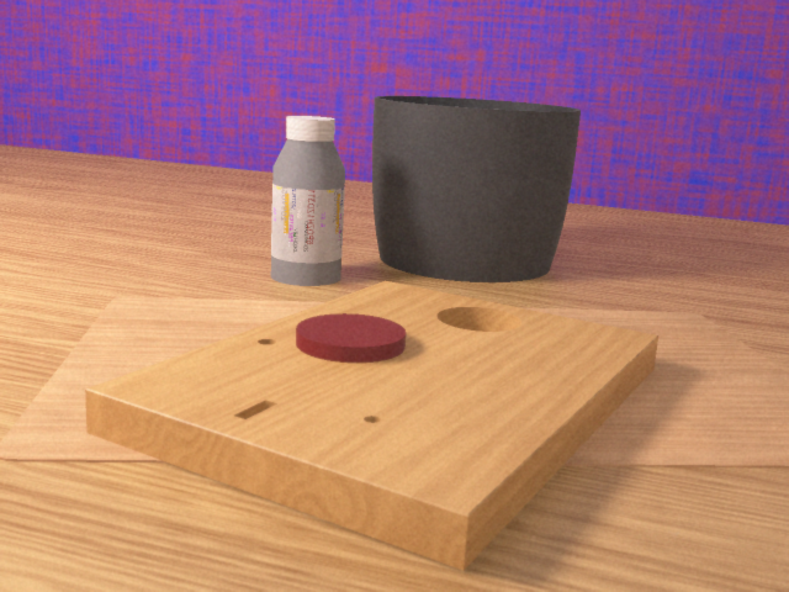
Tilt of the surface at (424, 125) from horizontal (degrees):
90
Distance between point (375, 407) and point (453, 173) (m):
0.273
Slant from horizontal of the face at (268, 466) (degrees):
90
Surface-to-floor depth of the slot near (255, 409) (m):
0.004
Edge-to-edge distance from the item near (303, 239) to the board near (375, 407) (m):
0.065
